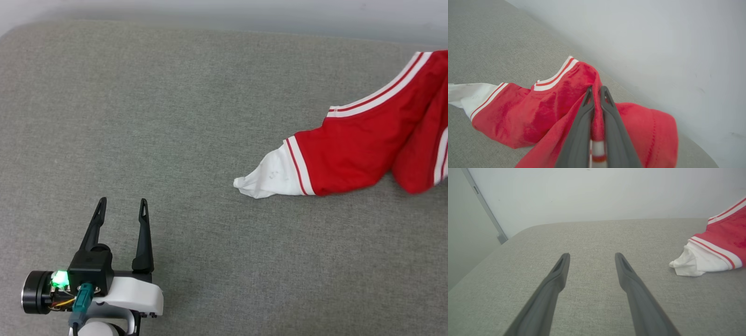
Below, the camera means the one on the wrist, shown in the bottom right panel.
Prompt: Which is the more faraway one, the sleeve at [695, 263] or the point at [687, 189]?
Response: It's the point at [687, 189].

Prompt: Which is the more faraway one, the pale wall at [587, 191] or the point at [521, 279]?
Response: It's the pale wall at [587, 191].

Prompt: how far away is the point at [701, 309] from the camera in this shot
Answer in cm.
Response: Maybe 15.0 cm.

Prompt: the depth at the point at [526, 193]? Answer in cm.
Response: Approximately 57.5 cm.

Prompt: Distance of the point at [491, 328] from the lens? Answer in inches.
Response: Roughly 6.3 in from the viewpoint.

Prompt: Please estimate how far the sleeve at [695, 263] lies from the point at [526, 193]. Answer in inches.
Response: It comes to 28.5 in.

